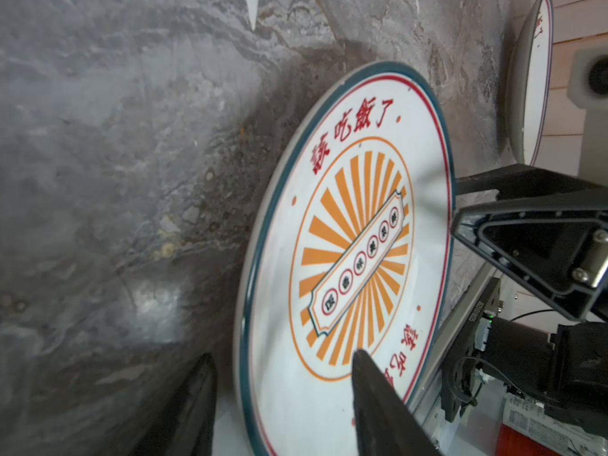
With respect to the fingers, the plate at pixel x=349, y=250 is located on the right.
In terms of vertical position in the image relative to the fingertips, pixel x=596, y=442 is further down.
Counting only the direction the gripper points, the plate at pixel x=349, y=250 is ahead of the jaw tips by 5.1 cm.
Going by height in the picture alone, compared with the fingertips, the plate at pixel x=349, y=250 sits higher.
